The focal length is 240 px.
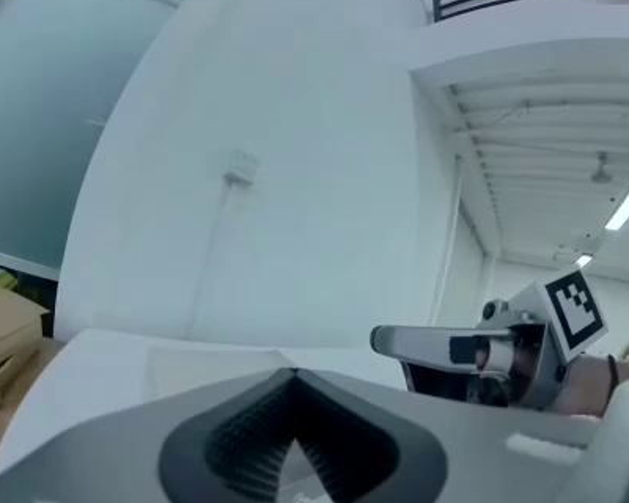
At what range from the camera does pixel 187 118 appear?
0.53 meters

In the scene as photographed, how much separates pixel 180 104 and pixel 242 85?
0.21m

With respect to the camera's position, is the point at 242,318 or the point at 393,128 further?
the point at 393,128

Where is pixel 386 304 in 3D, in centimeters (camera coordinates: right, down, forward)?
(42.5, 31.1, 136.7)

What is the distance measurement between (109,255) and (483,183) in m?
3.71

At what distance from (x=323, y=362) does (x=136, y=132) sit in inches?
31.98

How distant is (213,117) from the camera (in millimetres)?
571

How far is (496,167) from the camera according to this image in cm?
250.3

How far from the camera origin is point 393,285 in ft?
4.61

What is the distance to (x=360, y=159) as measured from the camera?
103.9cm

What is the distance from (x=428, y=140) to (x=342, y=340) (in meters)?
1.53

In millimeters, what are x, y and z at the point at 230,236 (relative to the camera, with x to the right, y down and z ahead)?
(-245, -44, 662)

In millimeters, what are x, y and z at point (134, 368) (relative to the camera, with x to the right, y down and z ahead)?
(-339, 226, 352)

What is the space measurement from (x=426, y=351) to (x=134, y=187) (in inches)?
24.92

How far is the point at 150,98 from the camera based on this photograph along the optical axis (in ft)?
1.45

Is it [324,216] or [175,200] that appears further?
[324,216]

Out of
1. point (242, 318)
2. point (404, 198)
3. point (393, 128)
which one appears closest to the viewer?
point (242, 318)

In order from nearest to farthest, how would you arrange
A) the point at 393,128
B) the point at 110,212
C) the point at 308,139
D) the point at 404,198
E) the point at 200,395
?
the point at 200,395 → the point at 110,212 → the point at 308,139 → the point at 393,128 → the point at 404,198

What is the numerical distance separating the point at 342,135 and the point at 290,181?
13.87 inches

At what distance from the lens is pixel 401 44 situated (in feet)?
4.16

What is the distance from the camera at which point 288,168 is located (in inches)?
30.47

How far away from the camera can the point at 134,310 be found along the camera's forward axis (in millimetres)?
490
